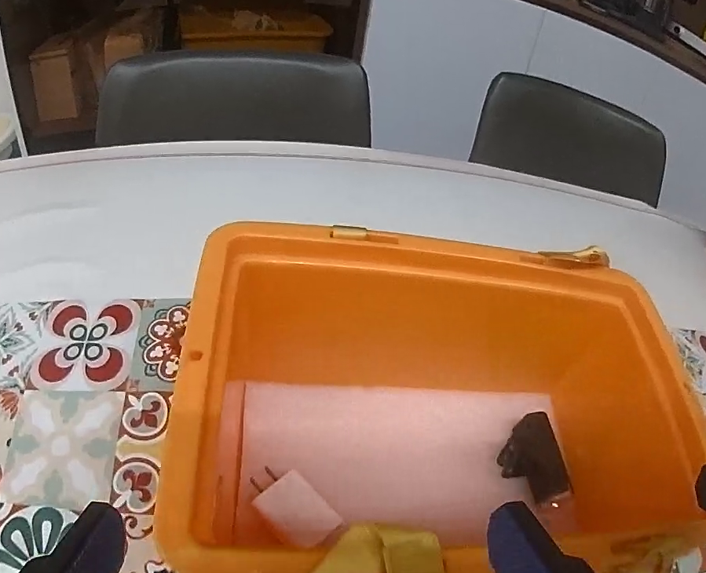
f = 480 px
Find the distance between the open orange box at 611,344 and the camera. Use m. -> around 0.313 meters
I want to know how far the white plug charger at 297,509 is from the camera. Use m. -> around 0.264 meters
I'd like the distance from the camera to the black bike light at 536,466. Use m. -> around 0.312 meters
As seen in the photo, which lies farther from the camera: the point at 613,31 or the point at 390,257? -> the point at 613,31
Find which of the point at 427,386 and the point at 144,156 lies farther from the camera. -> the point at 144,156
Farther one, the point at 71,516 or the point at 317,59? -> the point at 317,59
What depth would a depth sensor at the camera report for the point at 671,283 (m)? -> around 0.596 meters
